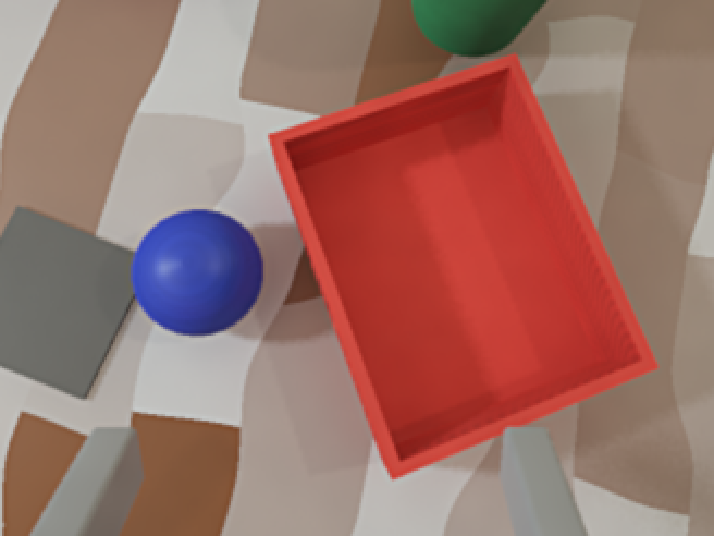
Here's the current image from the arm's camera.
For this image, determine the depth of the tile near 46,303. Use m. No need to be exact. 0.27 metres.
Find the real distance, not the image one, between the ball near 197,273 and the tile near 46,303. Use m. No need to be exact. 0.08 metres.
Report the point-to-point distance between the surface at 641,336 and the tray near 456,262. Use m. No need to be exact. 0.08 metres.
